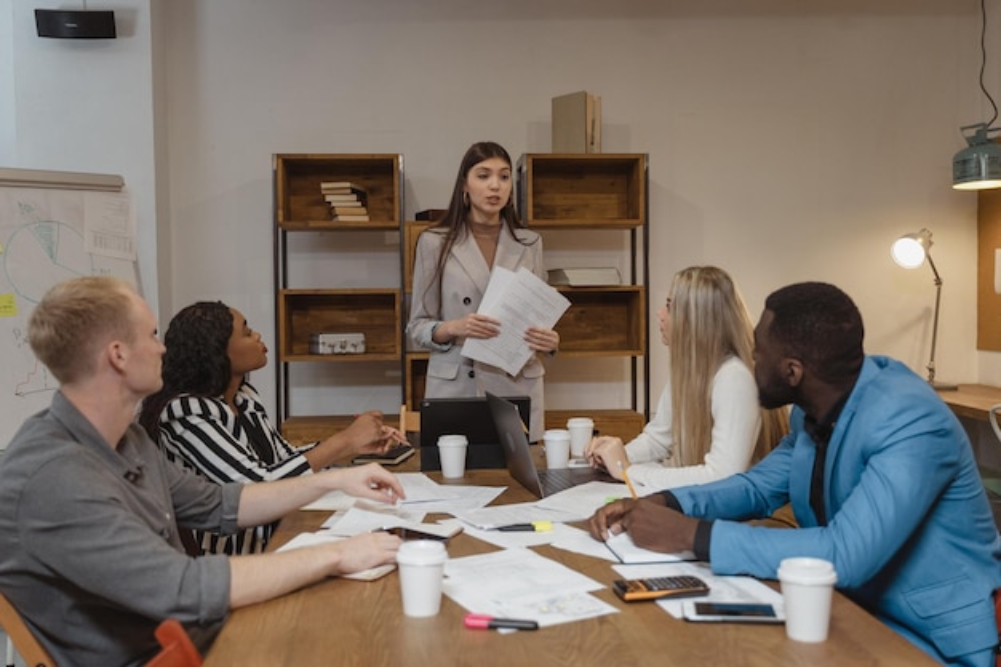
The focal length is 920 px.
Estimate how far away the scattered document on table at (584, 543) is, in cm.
165.9
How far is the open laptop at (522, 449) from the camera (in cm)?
220.1
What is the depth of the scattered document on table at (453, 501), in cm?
204.5
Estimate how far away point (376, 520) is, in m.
1.86
